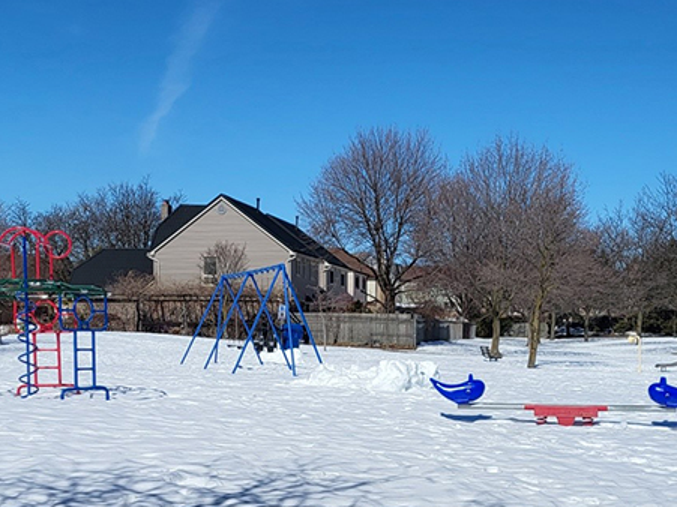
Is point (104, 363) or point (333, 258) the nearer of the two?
point (104, 363)

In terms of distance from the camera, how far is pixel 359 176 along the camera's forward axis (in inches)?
1720

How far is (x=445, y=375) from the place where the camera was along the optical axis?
2236cm

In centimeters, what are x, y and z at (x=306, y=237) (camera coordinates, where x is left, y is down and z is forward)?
(179, -93, 5717)

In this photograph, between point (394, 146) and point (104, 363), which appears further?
point (394, 146)

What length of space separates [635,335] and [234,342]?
2757 cm

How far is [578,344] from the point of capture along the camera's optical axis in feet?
159

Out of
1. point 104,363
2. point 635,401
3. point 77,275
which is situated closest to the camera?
point 635,401

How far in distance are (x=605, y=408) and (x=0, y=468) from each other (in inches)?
285

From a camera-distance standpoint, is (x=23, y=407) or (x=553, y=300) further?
(x=553, y=300)

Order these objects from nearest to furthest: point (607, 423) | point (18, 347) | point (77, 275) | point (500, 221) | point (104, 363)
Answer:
point (607, 423) < point (104, 363) < point (18, 347) < point (500, 221) < point (77, 275)

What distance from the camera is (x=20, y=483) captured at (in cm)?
754

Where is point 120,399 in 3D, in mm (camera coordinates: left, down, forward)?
(3194, 2167, 14613)

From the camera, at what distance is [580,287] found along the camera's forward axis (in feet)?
124

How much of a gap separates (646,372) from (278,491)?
19.9 metres

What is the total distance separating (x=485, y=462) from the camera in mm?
9250

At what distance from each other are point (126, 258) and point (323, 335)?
21.8m

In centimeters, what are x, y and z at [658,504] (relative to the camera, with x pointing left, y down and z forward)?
(-255, 201, 749)

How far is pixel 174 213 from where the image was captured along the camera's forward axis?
2235 inches

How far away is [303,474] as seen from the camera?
8.37m

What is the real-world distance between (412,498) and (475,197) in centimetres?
3378

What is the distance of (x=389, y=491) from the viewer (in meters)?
7.72

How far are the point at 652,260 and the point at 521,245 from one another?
13382mm
